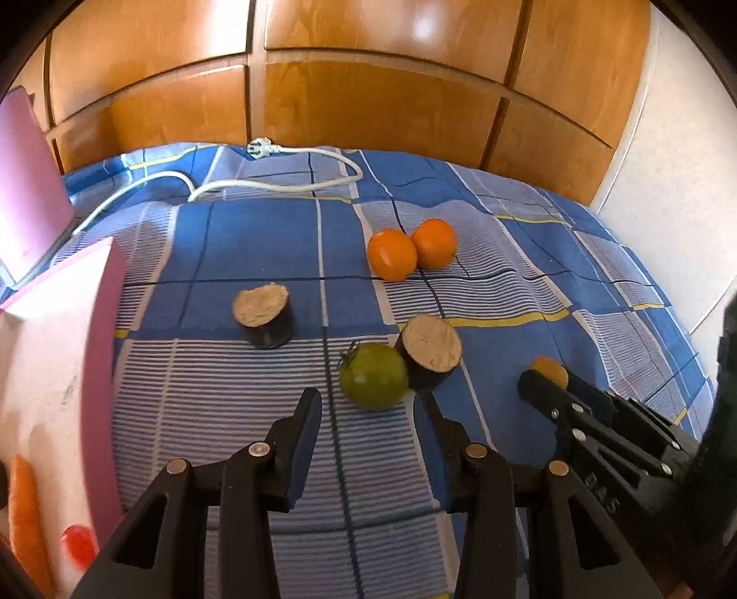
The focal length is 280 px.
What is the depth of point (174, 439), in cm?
10.8
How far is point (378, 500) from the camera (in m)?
0.108
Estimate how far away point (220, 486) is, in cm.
6.5
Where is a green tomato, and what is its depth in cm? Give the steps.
Pixel: (374, 376)
Edge pixels: (338, 376), (409, 376)
Span in pixels = 409 − 338 = 71 px
Physical span ≈ 3.3 cm
Depth = focal length × physical span ÷ span in pixels = 280 × 3.3 ÷ 71 = 13.0 cm
